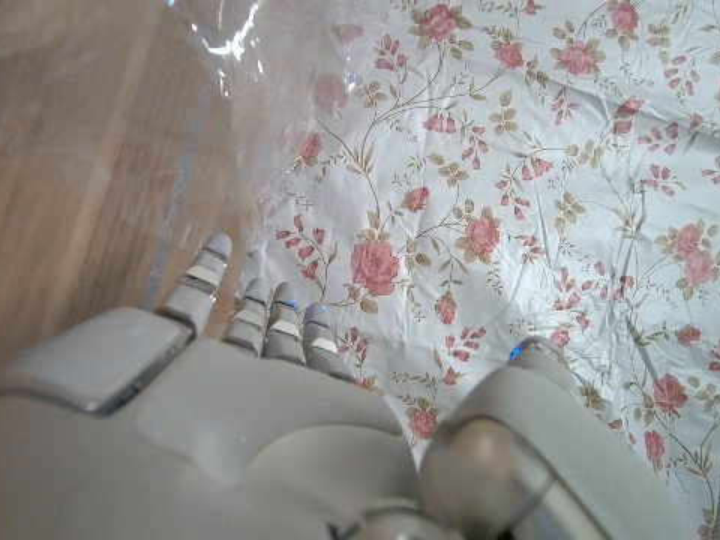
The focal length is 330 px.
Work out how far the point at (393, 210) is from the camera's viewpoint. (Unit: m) Roughly 0.551 metres.
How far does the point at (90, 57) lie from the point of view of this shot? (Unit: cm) Roughly 12.4 centimetres.
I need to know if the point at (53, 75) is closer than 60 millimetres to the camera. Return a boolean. False
